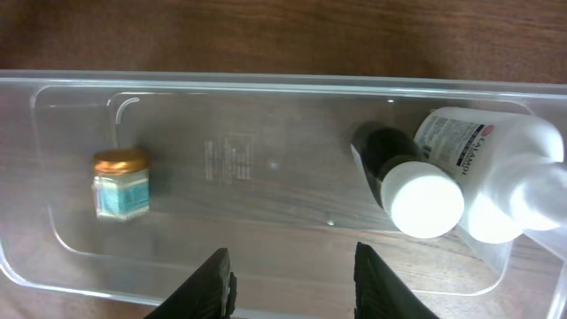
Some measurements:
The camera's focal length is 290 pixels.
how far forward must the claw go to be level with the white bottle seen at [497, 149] Still 2.0 in.
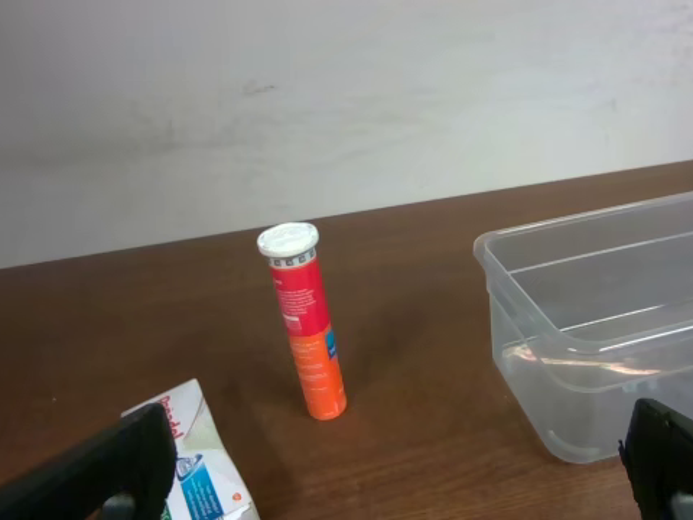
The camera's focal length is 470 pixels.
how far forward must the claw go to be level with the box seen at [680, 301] Still 10.6 in.
